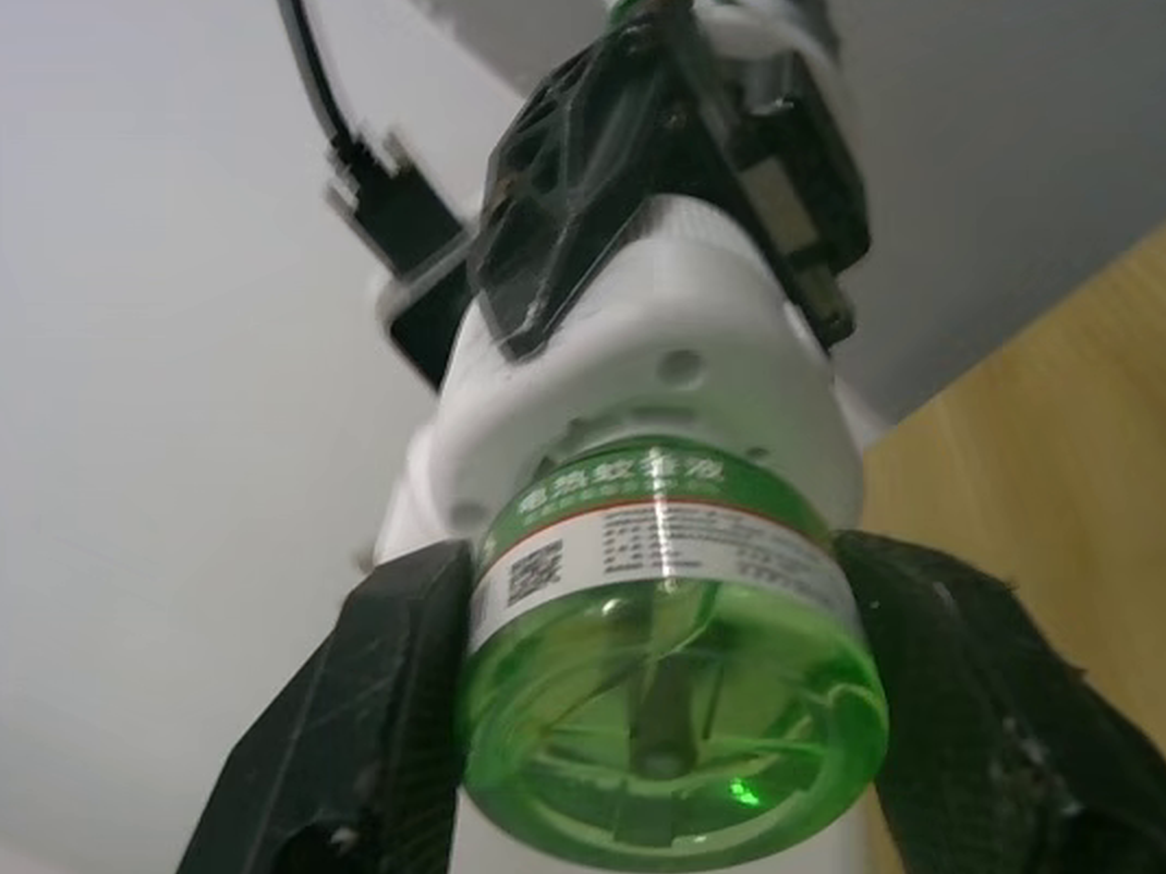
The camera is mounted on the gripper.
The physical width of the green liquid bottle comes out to four centimetres.
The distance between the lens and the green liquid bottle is seven centimetres.
